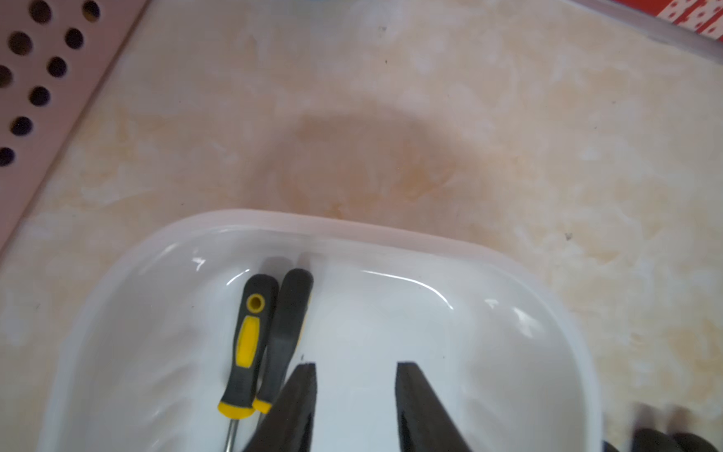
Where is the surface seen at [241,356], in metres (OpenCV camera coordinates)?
(-0.056, 0.057, 0.129)

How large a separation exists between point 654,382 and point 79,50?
0.342 meters

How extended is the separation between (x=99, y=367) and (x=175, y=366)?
58mm

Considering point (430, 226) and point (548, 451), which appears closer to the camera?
point (548, 451)

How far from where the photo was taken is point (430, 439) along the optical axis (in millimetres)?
64

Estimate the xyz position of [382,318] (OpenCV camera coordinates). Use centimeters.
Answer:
(1.1, 4.7, 15.2)

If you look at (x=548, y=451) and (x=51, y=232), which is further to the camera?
(x=51, y=232)

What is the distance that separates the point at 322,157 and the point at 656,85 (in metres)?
0.212

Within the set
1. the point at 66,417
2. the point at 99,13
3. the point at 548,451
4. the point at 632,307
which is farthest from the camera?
the point at 632,307

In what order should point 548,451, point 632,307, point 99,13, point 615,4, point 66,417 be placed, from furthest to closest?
point 615,4, point 632,307, point 99,13, point 548,451, point 66,417

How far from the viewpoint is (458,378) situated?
15.3 cm

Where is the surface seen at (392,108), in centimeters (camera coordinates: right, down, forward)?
(1.7, -6.4, 16.0)

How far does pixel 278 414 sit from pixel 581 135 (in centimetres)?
20.6

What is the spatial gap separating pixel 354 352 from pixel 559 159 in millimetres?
158

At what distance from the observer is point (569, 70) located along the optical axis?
0.565ft

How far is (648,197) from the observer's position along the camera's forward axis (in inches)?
6.73

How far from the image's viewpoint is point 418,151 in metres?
0.160

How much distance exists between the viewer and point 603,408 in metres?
0.160

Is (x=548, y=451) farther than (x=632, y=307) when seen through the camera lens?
No

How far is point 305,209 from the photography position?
15.2 cm

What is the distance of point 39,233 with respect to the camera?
5.46 inches

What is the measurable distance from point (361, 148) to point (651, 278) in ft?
0.602

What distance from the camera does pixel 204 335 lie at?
144mm
